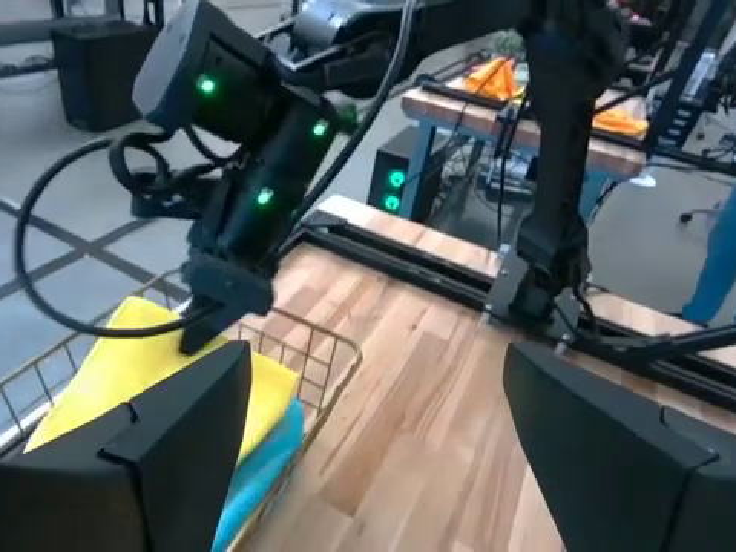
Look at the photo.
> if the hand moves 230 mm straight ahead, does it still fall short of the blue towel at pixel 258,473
no
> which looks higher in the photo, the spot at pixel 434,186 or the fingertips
the spot at pixel 434,186
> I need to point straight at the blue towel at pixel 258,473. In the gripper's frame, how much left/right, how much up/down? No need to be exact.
left 0.07 m; down 0.19 m
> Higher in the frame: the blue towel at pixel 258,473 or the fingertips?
the fingertips
